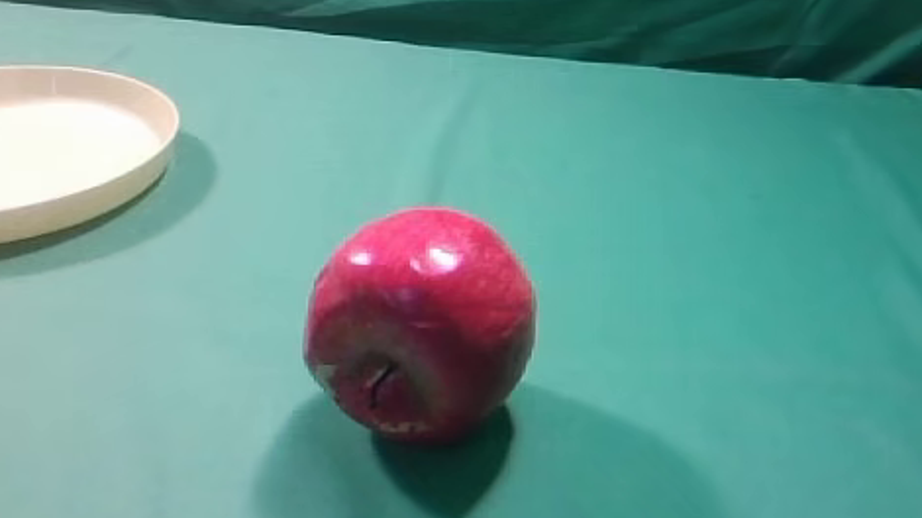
Can you tell whether the apple at <420, 324> is broader than 5 cm? yes
In the actual world, the apple at <420, 324> is how far from the plate at <46, 157>? Answer in cm. Roughly is fine. 32 cm
checking depth order, the plate at <46, 157> or the apple at <420, 324> nearer the camera? the apple
